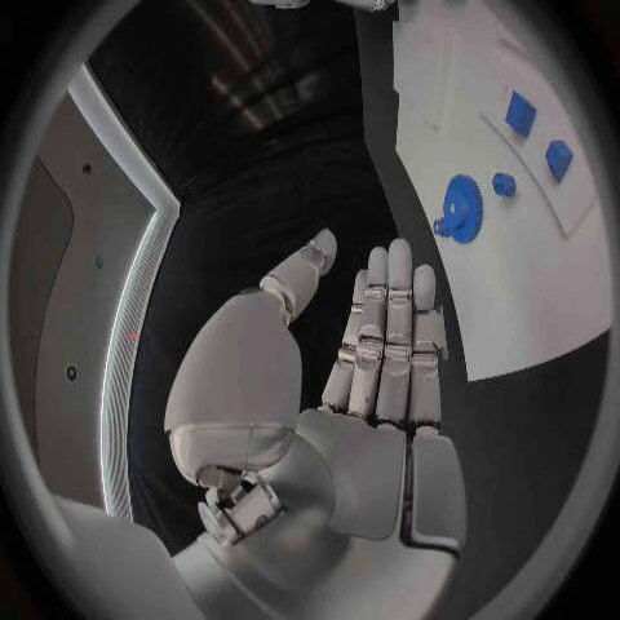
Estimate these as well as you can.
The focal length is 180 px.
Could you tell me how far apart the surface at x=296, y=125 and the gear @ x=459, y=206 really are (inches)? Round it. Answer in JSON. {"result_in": 58}
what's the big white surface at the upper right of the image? It looks like a white tabletop.
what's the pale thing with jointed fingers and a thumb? It's a robot hand.
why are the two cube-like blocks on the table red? They aren't red, the two blocks are blue.
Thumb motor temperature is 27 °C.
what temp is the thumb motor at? 27 °C
